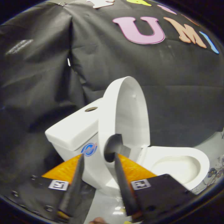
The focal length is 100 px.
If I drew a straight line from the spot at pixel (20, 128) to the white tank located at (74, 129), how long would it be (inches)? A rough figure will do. 8 inches
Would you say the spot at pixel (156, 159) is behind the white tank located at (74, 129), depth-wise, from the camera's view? Yes
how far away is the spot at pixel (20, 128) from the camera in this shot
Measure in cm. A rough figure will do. 22 centimeters
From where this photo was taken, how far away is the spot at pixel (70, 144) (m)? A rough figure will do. 0.18 meters
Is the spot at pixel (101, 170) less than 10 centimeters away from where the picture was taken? No
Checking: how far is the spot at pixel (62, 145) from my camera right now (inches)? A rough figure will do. 7 inches
